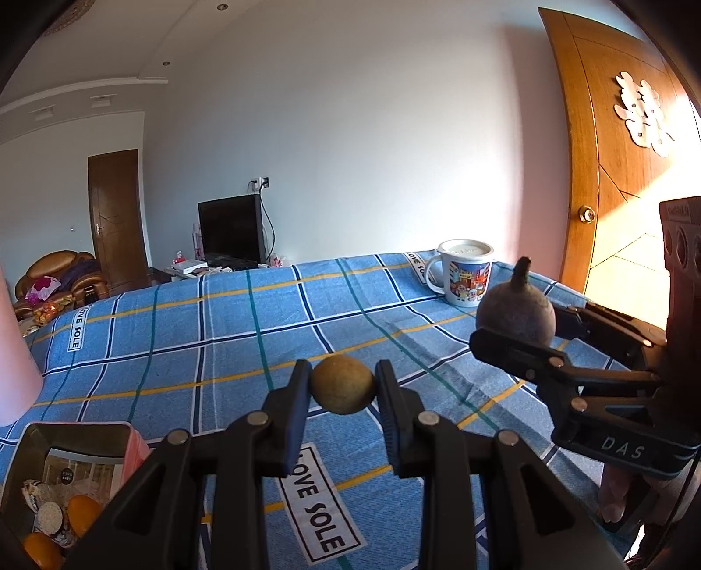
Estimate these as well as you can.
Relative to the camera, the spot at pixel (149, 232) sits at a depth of 10.5 ft.
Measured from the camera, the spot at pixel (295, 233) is 5.2 ft away.
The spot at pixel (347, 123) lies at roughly 3.8 ft from the camera.
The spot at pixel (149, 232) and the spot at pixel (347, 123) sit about 11.7 ft from each other.
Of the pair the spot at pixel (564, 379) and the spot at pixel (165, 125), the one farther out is the spot at pixel (165, 125).
